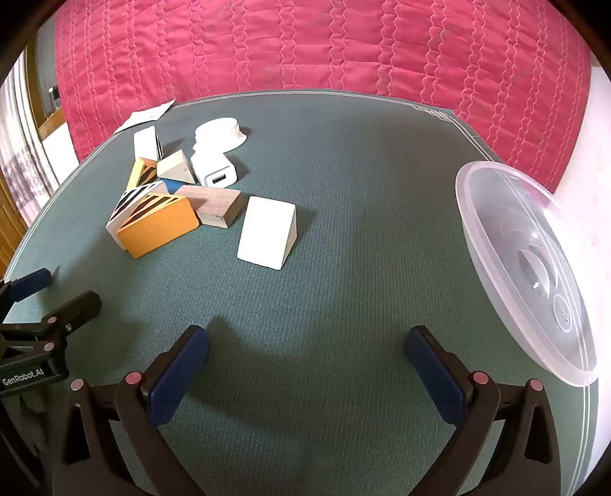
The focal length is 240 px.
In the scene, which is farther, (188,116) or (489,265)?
(188,116)

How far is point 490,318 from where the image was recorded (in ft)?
0.372

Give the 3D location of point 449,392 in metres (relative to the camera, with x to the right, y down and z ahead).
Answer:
(0.050, 0.047, 0.061)

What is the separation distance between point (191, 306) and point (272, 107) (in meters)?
0.340

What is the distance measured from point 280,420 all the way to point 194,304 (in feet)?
0.262

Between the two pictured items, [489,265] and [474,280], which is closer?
[489,265]

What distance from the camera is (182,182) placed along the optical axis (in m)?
0.185

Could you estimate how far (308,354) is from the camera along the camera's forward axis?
0.109m

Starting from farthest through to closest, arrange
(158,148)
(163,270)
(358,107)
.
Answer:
(358,107) > (158,148) > (163,270)

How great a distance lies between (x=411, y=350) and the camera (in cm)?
10.0

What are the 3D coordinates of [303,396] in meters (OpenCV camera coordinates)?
(-0.001, 0.065, 0.096)

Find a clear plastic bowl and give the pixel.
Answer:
(508,237)

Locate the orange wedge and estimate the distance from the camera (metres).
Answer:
(159, 225), 0.139 metres

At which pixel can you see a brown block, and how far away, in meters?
(214, 206), 0.154 meters

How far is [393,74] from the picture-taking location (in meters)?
0.351

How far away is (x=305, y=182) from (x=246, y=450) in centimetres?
19.0

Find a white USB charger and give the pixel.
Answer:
(214, 172)

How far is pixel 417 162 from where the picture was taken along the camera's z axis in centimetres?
21.9

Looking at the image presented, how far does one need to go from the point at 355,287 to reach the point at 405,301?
0.030 meters

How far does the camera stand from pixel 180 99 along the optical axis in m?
0.415

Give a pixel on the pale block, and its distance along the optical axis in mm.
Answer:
[267, 233], 135 mm

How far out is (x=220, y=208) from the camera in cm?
15.2
